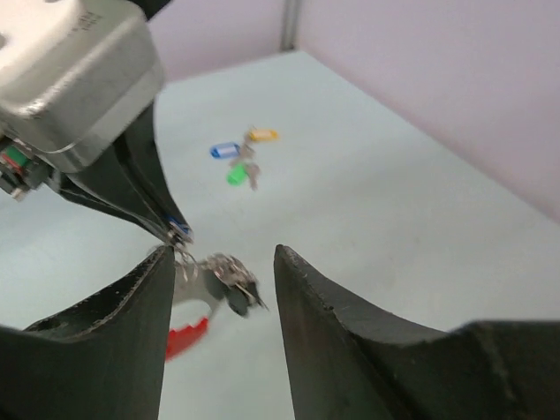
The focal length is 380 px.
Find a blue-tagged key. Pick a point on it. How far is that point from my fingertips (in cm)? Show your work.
Where the fingertips would meet: at (224, 253), depth: about 14.9 cm
Blue-tagged key: at (223, 151), depth: about 61.4 cm
Forward = object depth - fingertip depth = 61.4 - 14.9 = 46.5 cm
Right of the fingertips: about -0.2 cm
Down from the fingertips: about -11.1 cm
Total distance = sqrt(forward^2 + right^2 + down^2) = sqrt(46.5^2 + (-0.2)^2 + (-11.1)^2) = 47.8 cm
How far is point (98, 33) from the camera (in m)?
0.088
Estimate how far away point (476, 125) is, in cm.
58.3
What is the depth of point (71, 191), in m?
0.214
